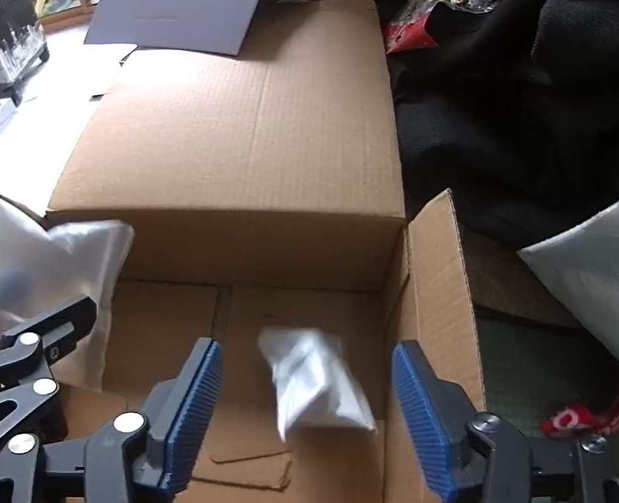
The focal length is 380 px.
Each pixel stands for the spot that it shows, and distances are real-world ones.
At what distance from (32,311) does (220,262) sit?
4.90 inches

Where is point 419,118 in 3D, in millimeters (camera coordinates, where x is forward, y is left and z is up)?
(228, -71, 85)

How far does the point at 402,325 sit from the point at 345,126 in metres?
0.12

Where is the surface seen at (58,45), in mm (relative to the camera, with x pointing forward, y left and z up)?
(1403, 1249, 1021)

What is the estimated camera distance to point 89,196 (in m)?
0.21

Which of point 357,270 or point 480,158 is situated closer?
point 480,158

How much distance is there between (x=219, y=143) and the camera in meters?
0.23

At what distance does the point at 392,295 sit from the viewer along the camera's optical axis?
0.742 ft

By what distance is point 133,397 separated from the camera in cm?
22.7

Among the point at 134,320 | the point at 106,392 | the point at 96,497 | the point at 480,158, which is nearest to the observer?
the point at 96,497

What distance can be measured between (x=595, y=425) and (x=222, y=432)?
25.1 centimetres

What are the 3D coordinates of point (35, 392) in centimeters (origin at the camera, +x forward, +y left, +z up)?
(8.1, 7.6, -3.9)

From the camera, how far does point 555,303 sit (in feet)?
0.78

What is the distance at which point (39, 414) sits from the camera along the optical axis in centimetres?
7.6

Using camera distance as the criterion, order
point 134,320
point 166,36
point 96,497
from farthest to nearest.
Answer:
point 166,36 > point 134,320 > point 96,497

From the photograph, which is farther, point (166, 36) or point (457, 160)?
point (166, 36)

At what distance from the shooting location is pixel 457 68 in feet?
0.67

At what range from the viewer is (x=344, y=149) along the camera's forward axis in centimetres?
22.0

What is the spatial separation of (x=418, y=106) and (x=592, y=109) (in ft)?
0.40

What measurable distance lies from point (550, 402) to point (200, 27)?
1.310 feet

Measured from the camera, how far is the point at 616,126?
0.13 metres

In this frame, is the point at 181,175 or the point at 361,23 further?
the point at 361,23

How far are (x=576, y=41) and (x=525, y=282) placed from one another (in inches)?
6.62
